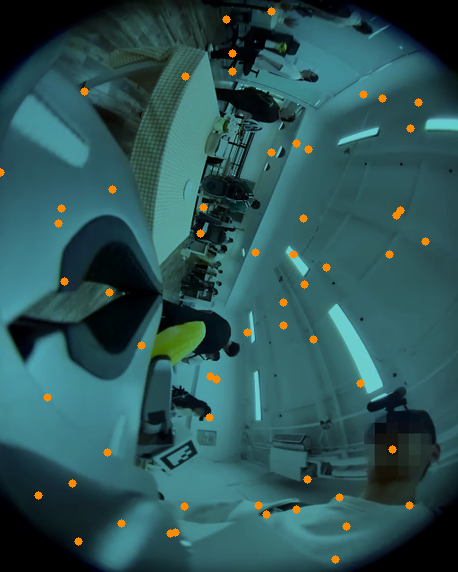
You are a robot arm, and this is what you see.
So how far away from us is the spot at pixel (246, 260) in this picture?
4.82 m
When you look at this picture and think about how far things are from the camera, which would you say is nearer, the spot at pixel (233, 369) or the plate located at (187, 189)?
The plate located at (187, 189)
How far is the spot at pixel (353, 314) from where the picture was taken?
1.95 m
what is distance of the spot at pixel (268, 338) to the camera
4.22 m
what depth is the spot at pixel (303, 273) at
2.46 m
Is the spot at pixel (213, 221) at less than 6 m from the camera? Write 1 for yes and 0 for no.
1
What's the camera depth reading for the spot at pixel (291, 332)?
3.36 m
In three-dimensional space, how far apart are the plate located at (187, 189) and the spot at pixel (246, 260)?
4.10 m
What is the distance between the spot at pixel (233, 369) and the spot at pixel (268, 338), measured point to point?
1.71 m
